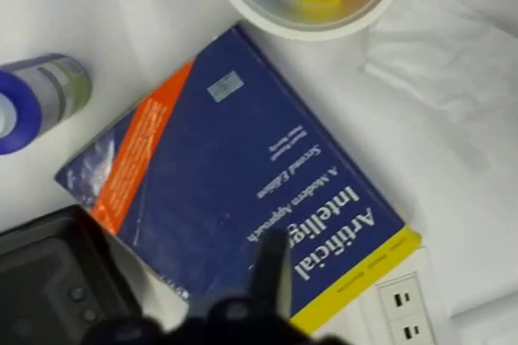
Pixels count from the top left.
In the camera image, which way should you move to go from the book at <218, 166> toward the bottle at <11, 100>, left or right?
Options: left | right

left

If the bottle at <11, 100> and the book are sorted by x with reverse=True, which ends up last, the bottle at <11, 100> or the book?
Options: the bottle | the book

the bottle

